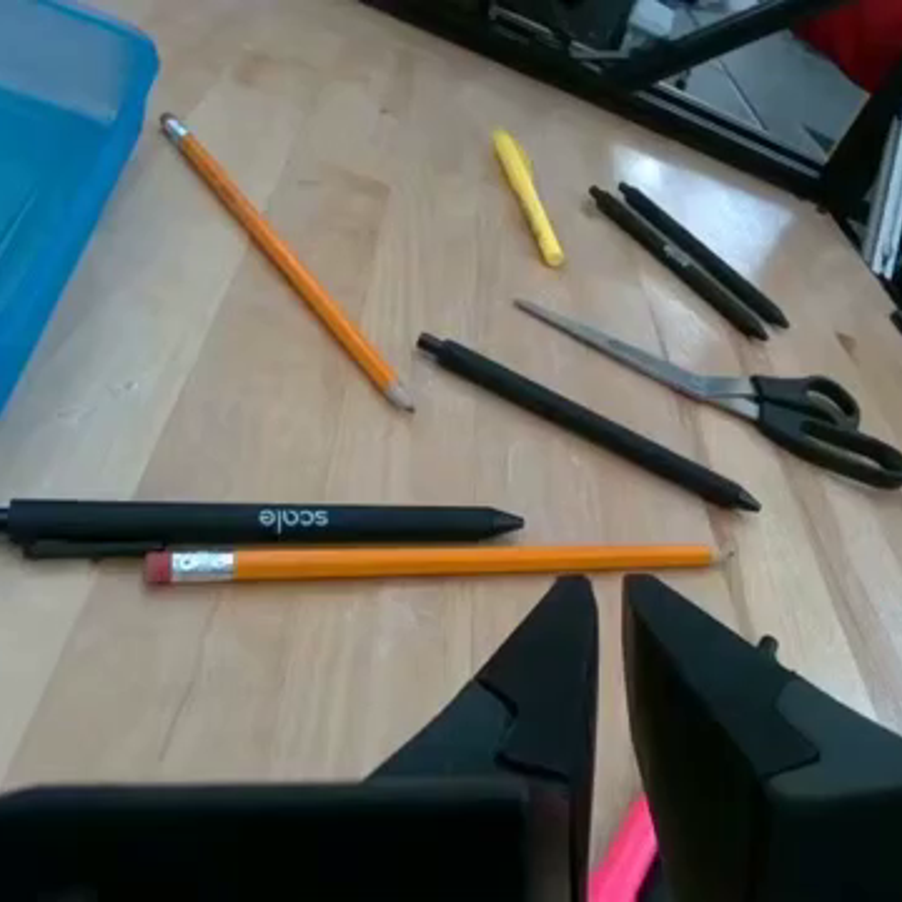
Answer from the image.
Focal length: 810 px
the yellow pen @ 514,164 lateral offset from jaws: left 2 cm
the orange pencil @ 181,139 sideways distance from gripper: left 15 cm
lateral gap to the black pen @ 58,527: left 12 cm
EE vertical move in image to aim at the pink pen @ 632,850: down
